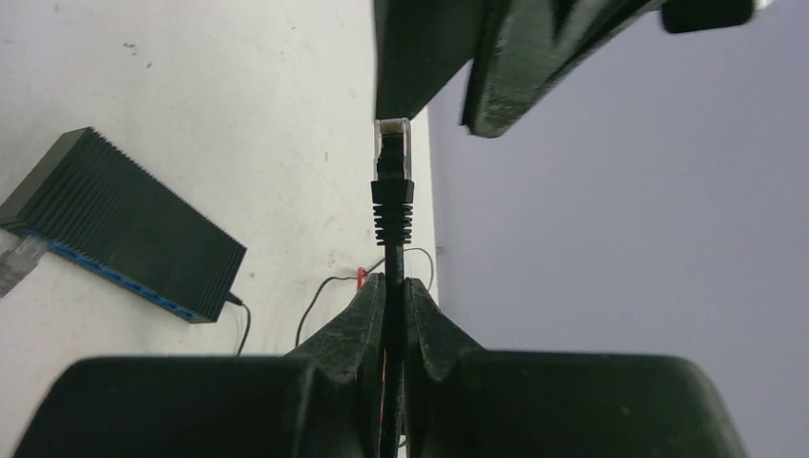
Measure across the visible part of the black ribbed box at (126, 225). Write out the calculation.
Physical span ≈ 6.8 cm
Endpoints: (102, 275), (151, 176)
Span in pixels = √((151 - 102)² + (275 - 176)²) = 110 px
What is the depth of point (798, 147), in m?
0.58
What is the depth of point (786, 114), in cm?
59.0
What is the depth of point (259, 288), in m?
0.38
